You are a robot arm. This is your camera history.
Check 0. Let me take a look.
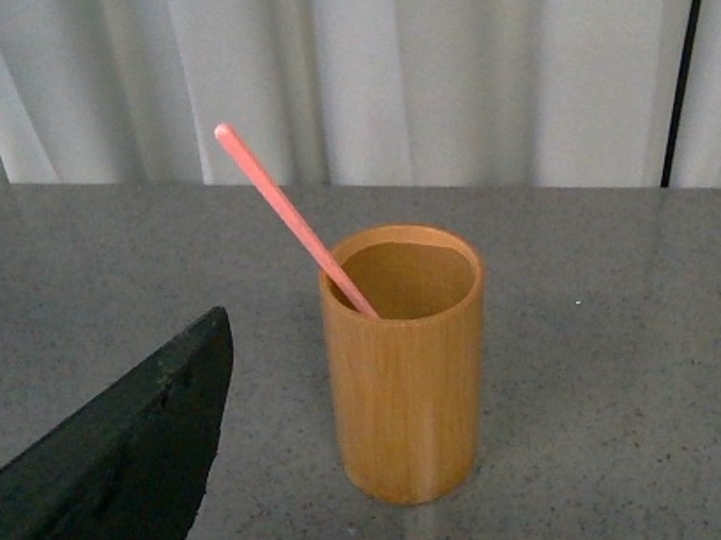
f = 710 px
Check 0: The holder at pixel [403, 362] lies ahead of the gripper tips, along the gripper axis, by 6.2 inches.
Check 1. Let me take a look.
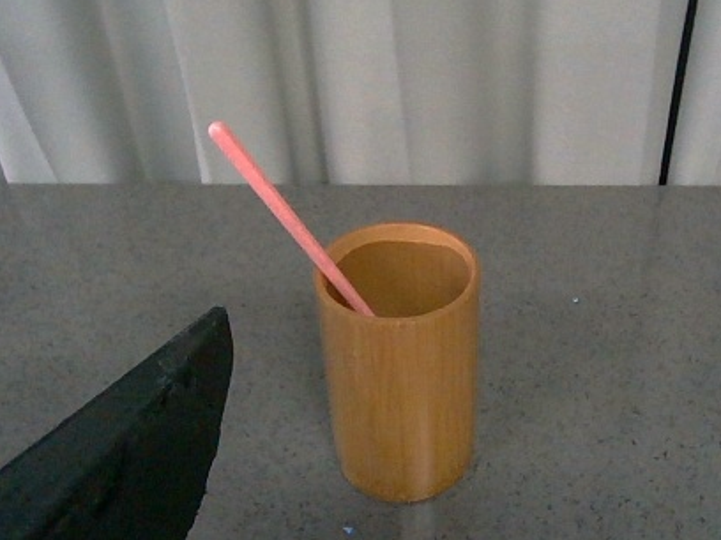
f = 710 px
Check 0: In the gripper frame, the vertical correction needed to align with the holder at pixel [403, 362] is 6.6 inches down.
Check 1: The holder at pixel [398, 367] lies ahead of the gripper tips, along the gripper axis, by 6.3 inches.
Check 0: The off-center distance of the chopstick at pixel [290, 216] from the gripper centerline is 3.2 inches left.
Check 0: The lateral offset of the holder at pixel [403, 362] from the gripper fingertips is 1.2 inches left.
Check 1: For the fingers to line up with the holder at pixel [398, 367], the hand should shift 1.3 inches left.
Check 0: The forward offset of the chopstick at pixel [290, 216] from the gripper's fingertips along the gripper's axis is 7.6 inches.
